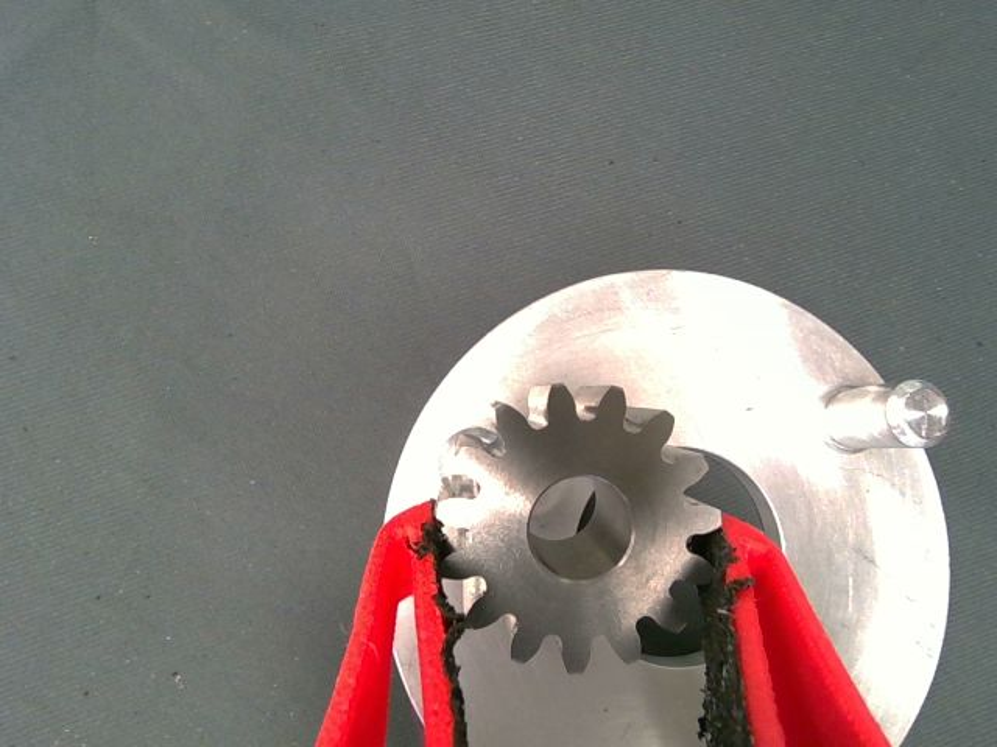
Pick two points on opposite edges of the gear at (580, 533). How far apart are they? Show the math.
Actual size: about 4.0 cm
Edge pixels: (580, 391), (580, 671)
Apparent size = 671 - 391 = 280 px
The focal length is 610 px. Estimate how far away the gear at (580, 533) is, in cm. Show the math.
Distance from the camera = focal length * actual size / apparent size = 610 * 4.0 / 280 = 8.7 cm
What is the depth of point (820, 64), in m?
0.17
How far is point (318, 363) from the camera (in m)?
0.14
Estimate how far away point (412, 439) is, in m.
0.14
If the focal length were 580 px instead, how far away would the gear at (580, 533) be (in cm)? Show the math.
Distance from the camera = focal length * actual size / apparent size = 580 * 4.0 / 280 = 8.3 cm
